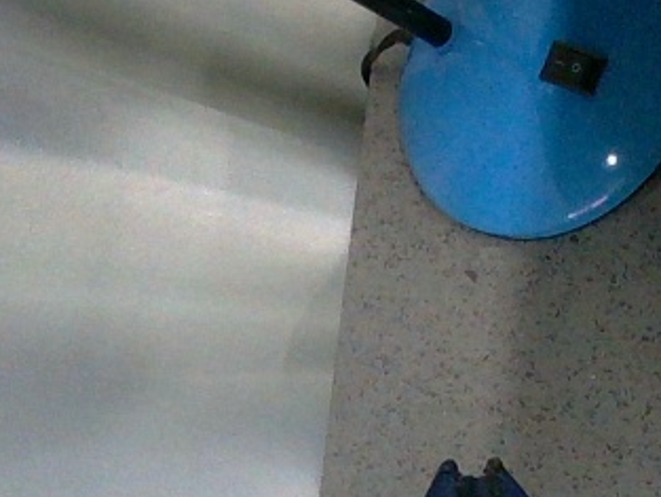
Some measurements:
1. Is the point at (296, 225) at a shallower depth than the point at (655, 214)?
Nope
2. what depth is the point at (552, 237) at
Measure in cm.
33.5 cm
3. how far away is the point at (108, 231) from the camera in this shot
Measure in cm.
34.7 cm
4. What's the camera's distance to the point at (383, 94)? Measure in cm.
41.4 cm
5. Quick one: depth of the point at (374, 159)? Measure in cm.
41.4 cm
